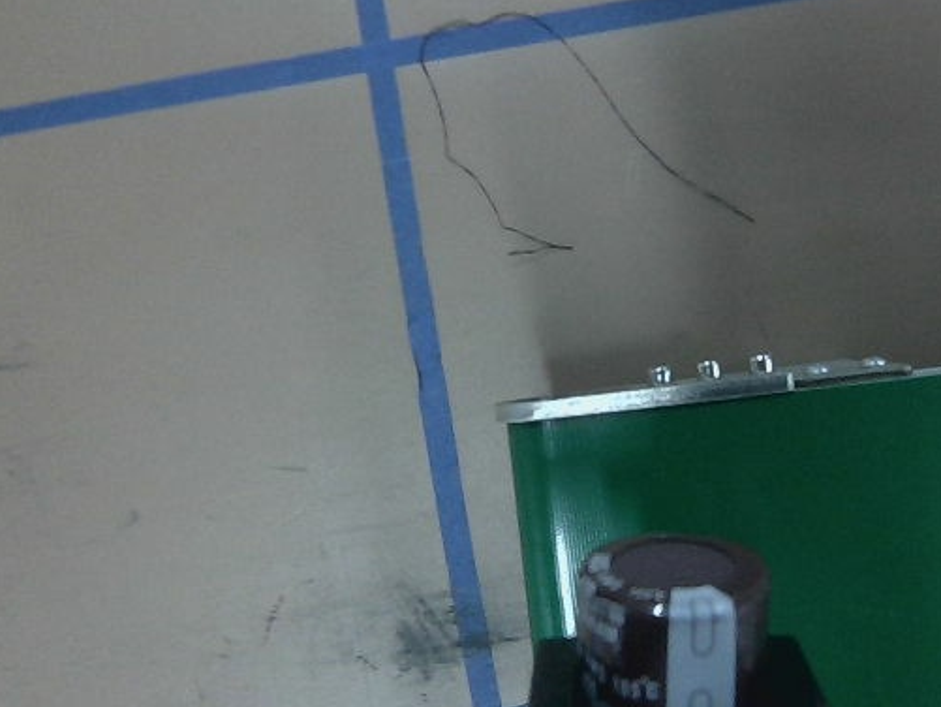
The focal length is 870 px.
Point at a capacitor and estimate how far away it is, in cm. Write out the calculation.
Position in the image: (673, 606)
Endpoints: (581, 680), (750, 680)
Apparent span = 750 - 581 = 169 px
True span: about 2.7 cm
Depth = focal length * true span / apparent span = 870 * 2.7 / 169 = 13.9 cm
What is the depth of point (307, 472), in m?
0.309
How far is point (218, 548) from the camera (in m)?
0.310
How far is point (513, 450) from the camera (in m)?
0.244
